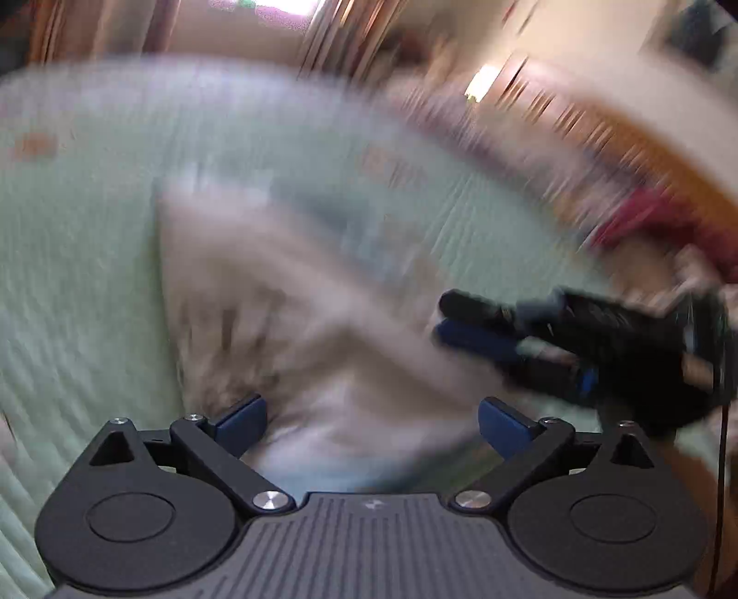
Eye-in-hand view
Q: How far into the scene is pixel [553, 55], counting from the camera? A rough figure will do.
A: 1206 millimeters
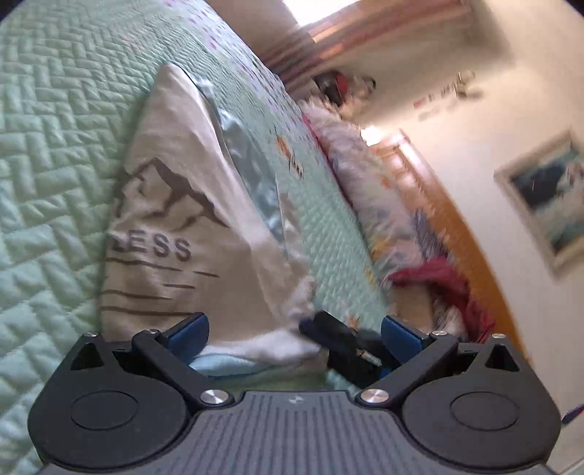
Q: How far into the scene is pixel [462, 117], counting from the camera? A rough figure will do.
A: 1606 millimeters
